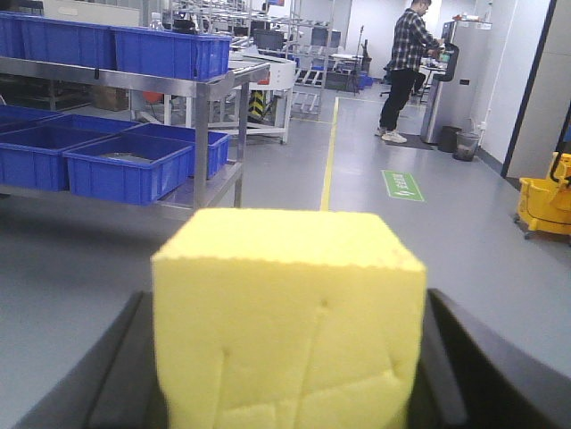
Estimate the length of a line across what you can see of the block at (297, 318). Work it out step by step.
Physical span ≈ 4.7 cm
Edge pixels: (153, 318), (422, 318)
Span in pixels = 422 - 153 = 269 px
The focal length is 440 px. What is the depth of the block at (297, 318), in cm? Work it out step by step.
Distance = focal length * physical span / span in pixels = 440 * 4.7 / 269 = 7.7 cm
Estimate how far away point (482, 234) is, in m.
2.752
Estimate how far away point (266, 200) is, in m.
2.934
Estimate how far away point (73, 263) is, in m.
2.040
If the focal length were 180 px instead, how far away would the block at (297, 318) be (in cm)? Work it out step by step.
Distance = focal length * physical span / span in pixels = 180 * 4.7 / 269 = 3.1 cm
